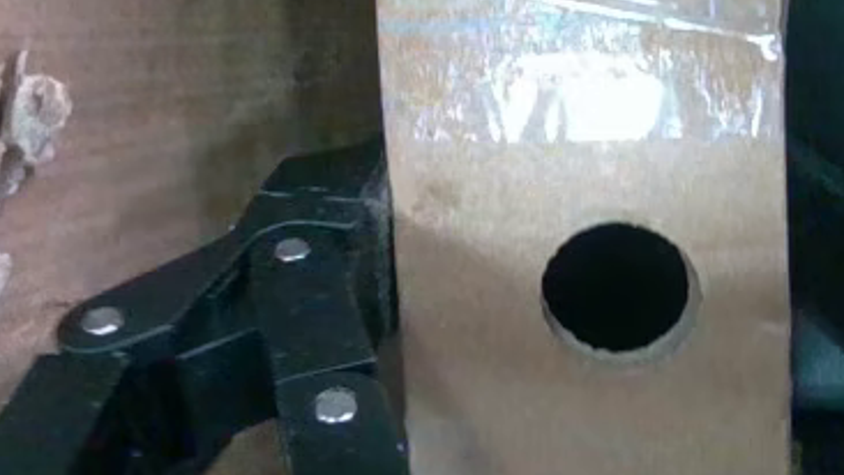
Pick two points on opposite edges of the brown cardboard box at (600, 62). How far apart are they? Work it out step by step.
Physical span ≈ 5.4 cm
Endpoints: (381, 70), (780, 56)
Apparent span = √((780 - 381)² + (70 - 56)²) = 399 px
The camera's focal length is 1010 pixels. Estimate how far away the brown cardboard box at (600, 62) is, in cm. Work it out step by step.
Distance from the camera = focal length × physical span / apparent span = 1010 × 5.4 / 399 = 13.7 cm
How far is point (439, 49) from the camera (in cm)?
13.7
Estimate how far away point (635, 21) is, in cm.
13.4
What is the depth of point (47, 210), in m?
0.127
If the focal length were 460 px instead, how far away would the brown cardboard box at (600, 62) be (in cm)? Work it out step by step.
Distance from the camera = focal length × physical span / apparent span = 460 × 5.4 / 399 = 6.2 cm
